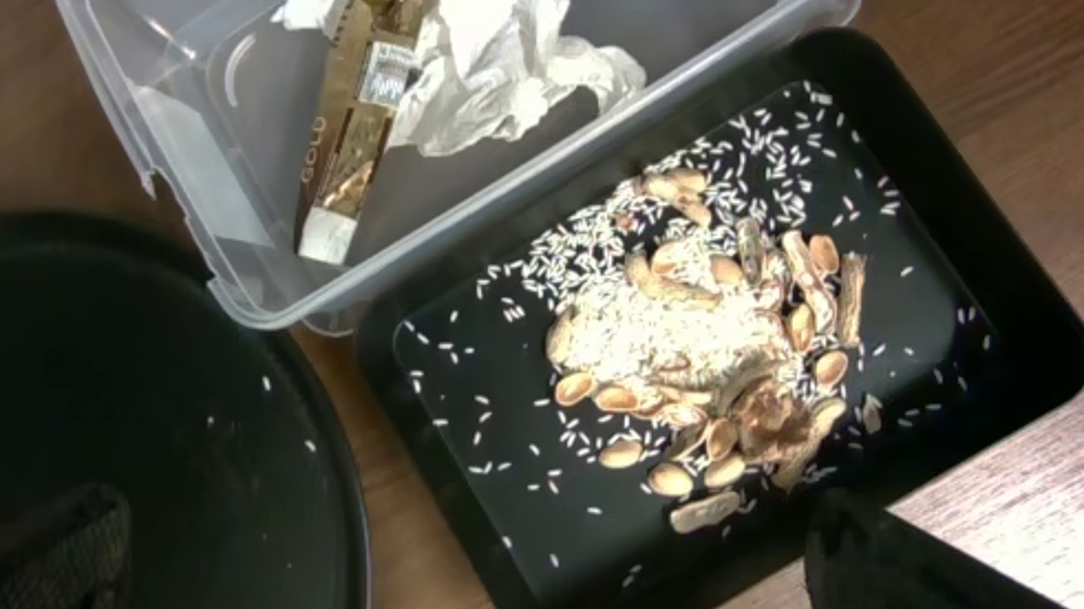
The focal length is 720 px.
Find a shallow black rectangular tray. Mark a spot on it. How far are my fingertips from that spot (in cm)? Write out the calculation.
Where the fingertips would meet: at (463, 524), depth ≈ 9.5 cm
Shallow black rectangular tray: at (599, 581), depth ≈ 33.7 cm
Ahead = object depth − fingertip depth = 33.7 − 9.5 = 24.2 cm
Right of the fingertips ≈ 6.4 cm
Down from the fingertips ≈ 11.6 cm
Distance = √(ahead² + right² + down²) = √(24.2² + 6.4² + 11.6²) = 27.6 cm
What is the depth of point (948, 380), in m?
0.33
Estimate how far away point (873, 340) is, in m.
0.33
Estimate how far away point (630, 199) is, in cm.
35.3
